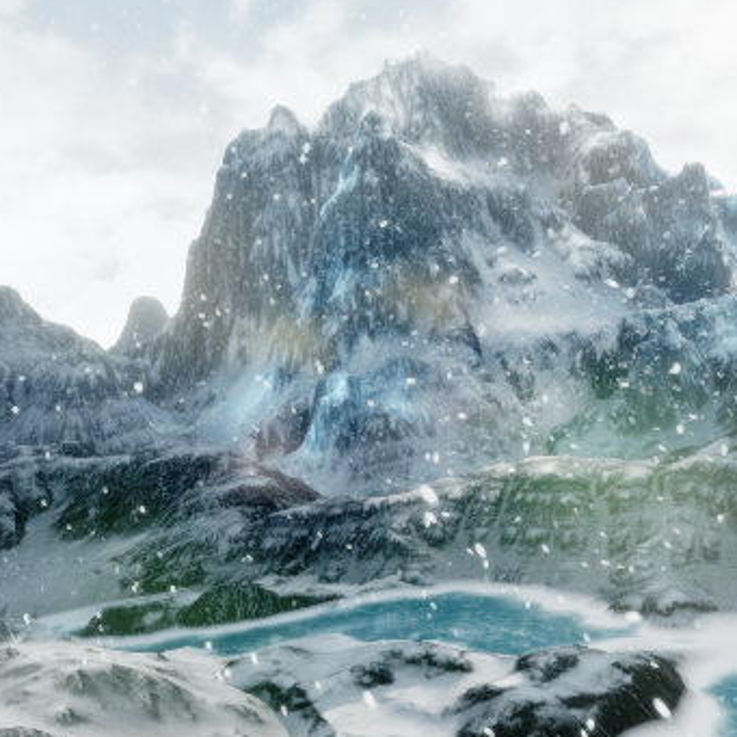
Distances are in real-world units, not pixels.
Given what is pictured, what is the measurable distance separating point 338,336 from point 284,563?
22.1 m

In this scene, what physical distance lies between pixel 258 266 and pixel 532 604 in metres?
38.6

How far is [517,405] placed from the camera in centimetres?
2614

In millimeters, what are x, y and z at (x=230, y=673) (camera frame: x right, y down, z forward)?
(-1637, 3590, 8153)

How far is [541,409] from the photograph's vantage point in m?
26.0

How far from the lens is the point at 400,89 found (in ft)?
167

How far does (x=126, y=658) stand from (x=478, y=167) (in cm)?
4446

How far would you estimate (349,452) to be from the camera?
2459cm

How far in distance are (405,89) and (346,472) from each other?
3639 cm

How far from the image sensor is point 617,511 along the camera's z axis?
11802 millimetres

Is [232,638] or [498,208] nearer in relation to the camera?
[232,638]

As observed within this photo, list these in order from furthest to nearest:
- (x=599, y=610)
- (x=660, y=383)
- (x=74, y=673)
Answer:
(x=660, y=383)
(x=599, y=610)
(x=74, y=673)

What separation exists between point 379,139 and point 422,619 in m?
33.1

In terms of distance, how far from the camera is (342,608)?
36.7ft

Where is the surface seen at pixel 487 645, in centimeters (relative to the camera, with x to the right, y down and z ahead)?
(158, 367, 921)

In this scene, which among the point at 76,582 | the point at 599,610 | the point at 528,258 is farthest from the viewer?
the point at 528,258

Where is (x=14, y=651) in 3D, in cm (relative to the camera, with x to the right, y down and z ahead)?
(-406, 323, 789)

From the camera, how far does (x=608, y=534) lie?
37.2 ft

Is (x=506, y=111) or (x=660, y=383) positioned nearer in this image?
(x=660, y=383)

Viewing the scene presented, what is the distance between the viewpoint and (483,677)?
727cm

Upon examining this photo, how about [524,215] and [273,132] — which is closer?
[524,215]

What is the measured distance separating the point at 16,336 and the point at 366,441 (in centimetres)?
2370

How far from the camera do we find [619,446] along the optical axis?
23.1 meters
